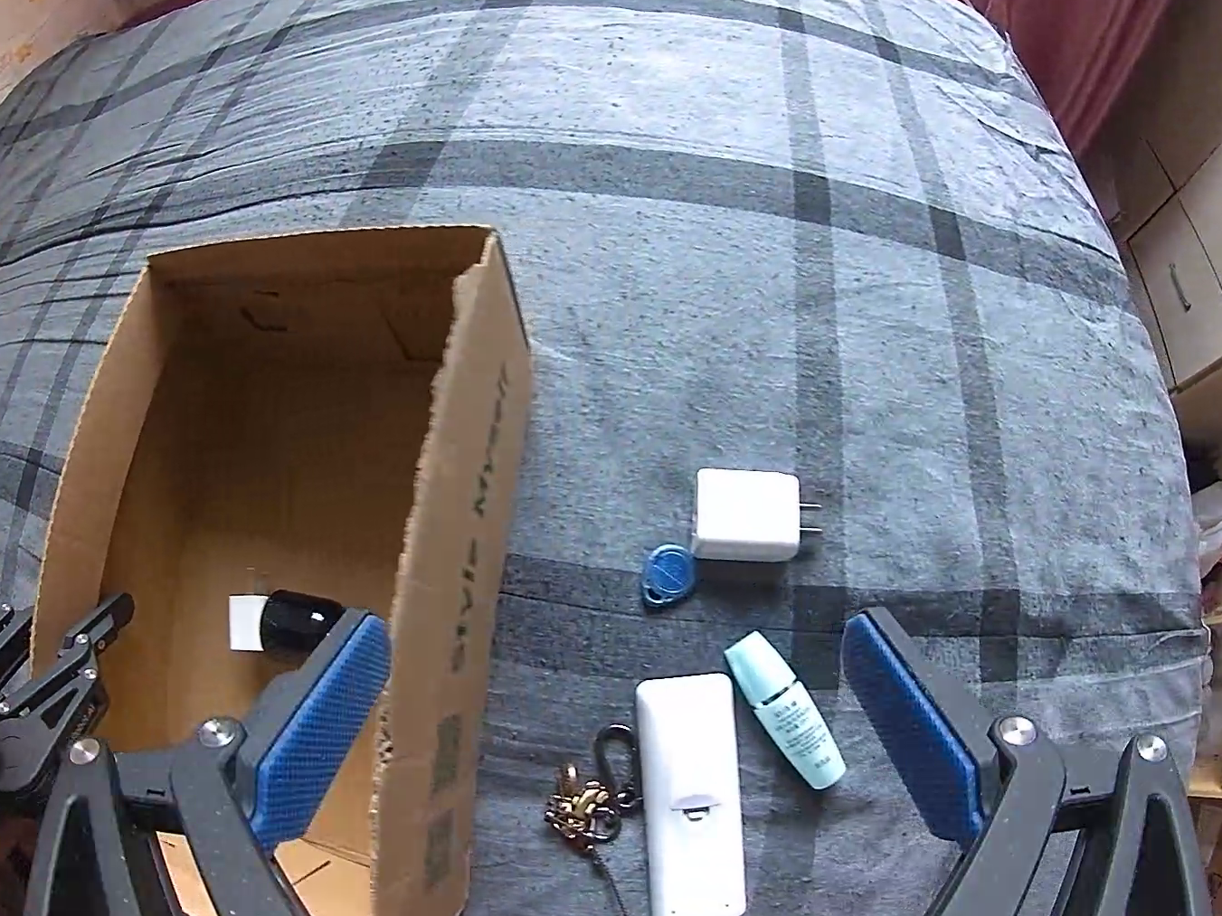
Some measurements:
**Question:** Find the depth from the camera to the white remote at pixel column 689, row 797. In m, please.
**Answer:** 0.222 m

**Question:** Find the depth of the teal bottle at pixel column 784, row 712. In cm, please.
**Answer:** 23.1 cm

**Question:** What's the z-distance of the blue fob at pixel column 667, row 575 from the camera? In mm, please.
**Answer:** 270 mm

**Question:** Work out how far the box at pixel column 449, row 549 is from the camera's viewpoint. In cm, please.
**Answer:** 18.5 cm

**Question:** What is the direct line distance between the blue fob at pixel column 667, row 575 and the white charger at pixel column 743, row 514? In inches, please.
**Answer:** 1.9 in

